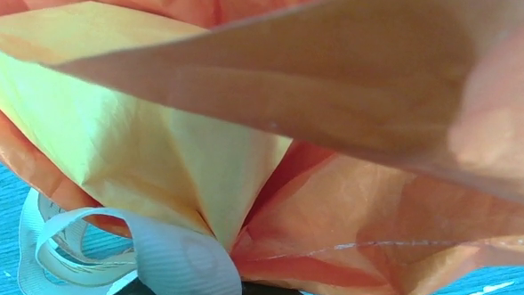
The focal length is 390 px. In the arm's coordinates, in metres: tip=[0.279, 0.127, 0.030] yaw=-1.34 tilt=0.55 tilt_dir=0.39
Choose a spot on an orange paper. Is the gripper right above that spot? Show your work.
Orange paper: pixel (405, 205)
Going straight down, the gripper lands at: (220, 219)
Offset right in the image ≈ 0.072 m
Offset up in the image ≈ 0.014 m
Image right, in the arm's axes = (cos(yaw), sin(yaw)) = (cos(-1.34), sin(-1.34)) = (0.229, -0.973)
Image up, in the arm's axes = (-sin(yaw), cos(yaw)) = (0.973, 0.229)
Move = offset right × image right + offset up × image up = 0.072 × (0.229, -0.973) + 0.014 × (0.973, 0.229) = (0.030, -0.067) m
Goal = tip + move = (0.279, 0.127) + (0.030, -0.067) = (0.309, 0.060) m
Distance to move = √(0.030² + (-0.067)²) = 0.073 m
Lined up (within 0.02 m)? 0.073 ≥ 0.02, so no
